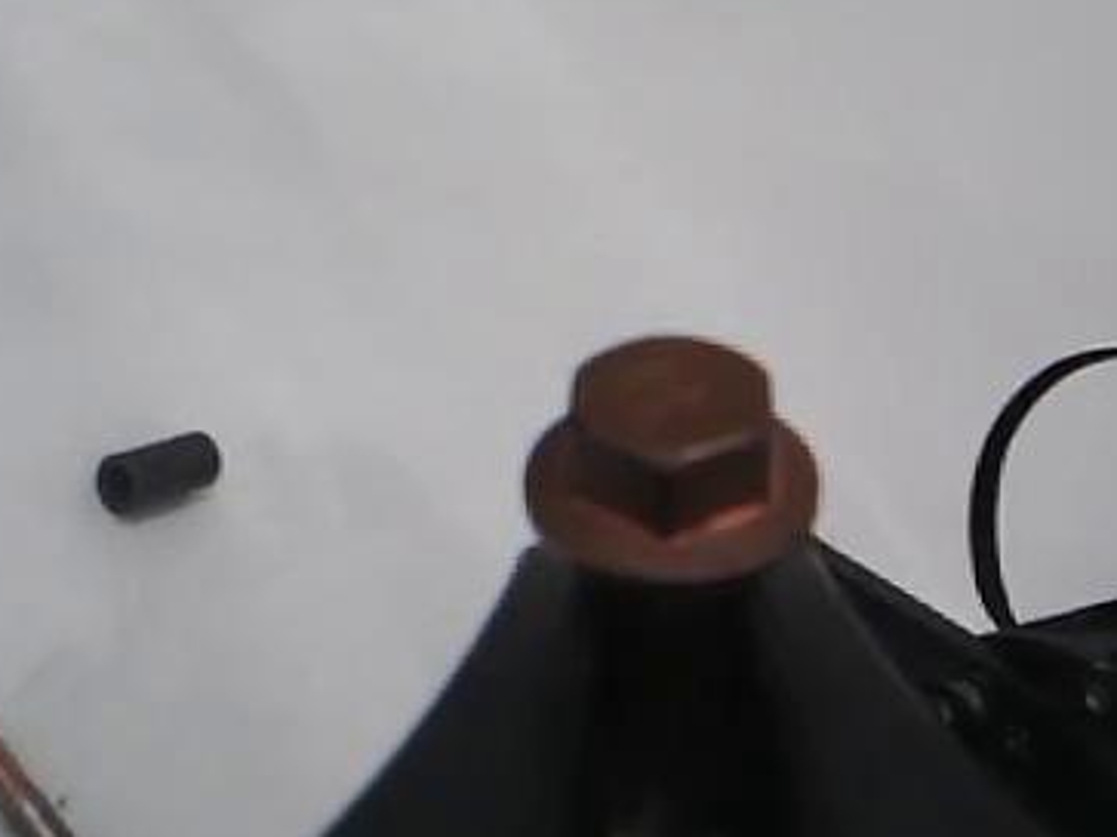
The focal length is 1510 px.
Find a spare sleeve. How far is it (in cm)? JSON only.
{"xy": [158, 475], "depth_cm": 43.4}
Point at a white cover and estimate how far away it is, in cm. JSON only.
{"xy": [952, 32], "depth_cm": 74.9}
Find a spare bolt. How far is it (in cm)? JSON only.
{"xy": [44, 832], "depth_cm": 34.8}
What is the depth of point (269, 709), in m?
0.43
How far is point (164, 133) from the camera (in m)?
0.56
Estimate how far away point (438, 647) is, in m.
0.49
